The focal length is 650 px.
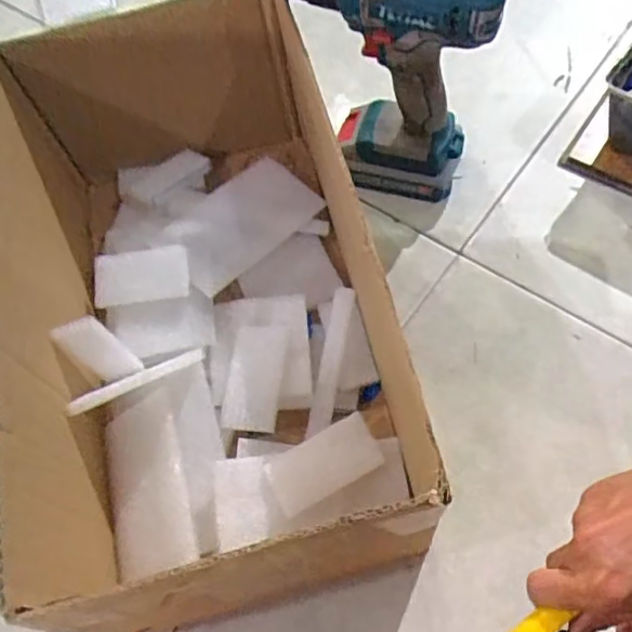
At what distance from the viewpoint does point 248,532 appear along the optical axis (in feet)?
1.437

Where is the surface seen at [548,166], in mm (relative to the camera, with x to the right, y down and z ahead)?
(223, -143, 606)

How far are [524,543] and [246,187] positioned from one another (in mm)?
364

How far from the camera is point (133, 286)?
534 mm

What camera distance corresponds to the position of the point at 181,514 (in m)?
0.442

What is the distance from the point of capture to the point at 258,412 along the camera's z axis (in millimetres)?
485

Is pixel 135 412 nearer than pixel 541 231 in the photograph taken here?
Yes

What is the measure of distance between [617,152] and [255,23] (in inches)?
13.39

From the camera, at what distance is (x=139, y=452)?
0.476 meters

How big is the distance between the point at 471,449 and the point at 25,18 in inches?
27.16

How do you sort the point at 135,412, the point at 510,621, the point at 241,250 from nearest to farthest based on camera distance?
1. the point at 510,621
2. the point at 135,412
3. the point at 241,250

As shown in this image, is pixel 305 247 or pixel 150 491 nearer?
pixel 150 491

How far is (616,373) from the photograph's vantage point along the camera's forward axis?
50.5 cm

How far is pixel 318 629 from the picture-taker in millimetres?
451

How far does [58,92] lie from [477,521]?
0.472m

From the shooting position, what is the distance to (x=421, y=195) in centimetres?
59.7

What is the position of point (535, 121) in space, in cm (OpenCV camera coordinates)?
(22.4, -19.7, 64.6)

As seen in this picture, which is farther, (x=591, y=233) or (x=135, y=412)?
(x=591, y=233)

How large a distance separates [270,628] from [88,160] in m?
0.430

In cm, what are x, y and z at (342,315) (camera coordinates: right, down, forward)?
(2.2, 0.0, 51.2)

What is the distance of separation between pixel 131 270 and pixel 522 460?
0.342 meters

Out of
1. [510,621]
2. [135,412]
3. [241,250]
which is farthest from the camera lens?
[241,250]

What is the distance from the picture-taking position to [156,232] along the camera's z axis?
22.35 inches
